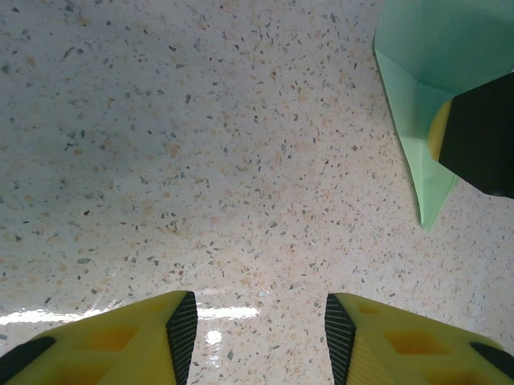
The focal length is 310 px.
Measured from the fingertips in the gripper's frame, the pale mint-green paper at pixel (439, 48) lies 12 centimetres right, 6 centimetres up and 17 centimetres forward.
